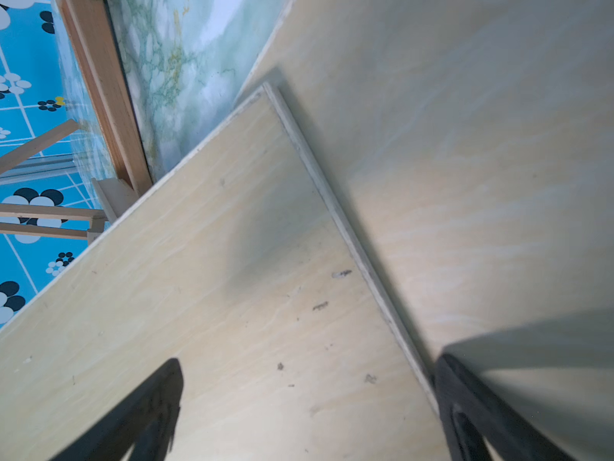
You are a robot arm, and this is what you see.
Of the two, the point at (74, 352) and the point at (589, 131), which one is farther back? the point at (74, 352)
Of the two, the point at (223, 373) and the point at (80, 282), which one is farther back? the point at (80, 282)
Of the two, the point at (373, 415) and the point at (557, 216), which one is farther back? the point at (373, 415)
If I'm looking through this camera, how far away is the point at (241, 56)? roughly 13.5cm
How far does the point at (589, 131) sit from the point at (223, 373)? roughly 16.1cm
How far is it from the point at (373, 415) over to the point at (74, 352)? roughly 19.7cm
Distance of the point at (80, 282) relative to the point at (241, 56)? roughly 16.3cm
